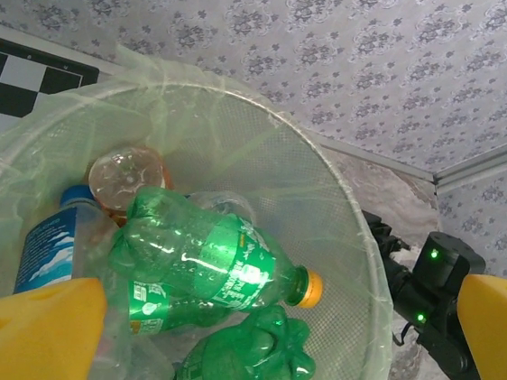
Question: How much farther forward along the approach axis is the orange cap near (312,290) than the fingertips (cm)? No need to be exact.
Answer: 14

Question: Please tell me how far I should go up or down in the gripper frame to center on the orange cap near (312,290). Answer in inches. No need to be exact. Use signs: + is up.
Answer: -5

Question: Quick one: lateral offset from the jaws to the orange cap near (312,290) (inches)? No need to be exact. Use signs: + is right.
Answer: +1

